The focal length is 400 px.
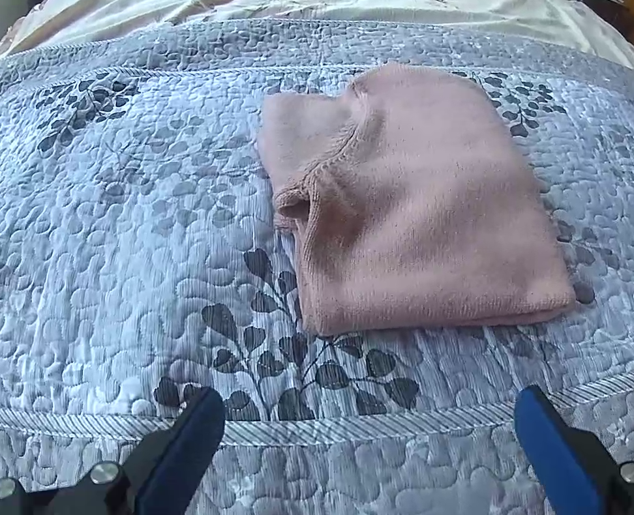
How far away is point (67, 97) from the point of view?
468 millimetres

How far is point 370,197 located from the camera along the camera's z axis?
11.90 inches

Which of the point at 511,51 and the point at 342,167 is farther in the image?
the point at 511,51

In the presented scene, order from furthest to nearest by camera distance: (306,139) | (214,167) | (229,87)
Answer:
(229,87)
(214,167)
(306,139)

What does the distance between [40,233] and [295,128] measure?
10.78 inches

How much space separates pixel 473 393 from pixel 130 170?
1.291 feet

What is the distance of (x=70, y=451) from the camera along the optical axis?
0.230 metres

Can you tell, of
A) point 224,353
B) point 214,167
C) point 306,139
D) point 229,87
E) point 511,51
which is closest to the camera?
point 224,353

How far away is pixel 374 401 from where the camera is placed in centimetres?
26.5

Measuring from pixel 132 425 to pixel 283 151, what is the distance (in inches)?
9.37

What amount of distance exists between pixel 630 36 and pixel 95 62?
2.436 meters

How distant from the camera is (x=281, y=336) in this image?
0.968 ft

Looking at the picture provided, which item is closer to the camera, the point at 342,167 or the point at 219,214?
the point at 342,167

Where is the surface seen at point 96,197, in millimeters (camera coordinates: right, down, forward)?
(-230, -65, 369)

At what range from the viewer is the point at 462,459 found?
0.241 m

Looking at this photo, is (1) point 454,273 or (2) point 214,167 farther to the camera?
(2) point 214,167

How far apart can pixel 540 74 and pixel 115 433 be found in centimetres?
71.1

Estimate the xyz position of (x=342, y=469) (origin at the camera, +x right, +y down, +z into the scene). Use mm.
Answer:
(14, 141, 240)

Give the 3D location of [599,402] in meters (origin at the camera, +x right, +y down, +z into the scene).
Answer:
(0.232, 0.118, 0.255)

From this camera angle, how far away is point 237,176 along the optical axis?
38.3 centimetres

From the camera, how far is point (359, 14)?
2.079 ft

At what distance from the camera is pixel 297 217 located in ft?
0.968

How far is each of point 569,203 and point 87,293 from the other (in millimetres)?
471
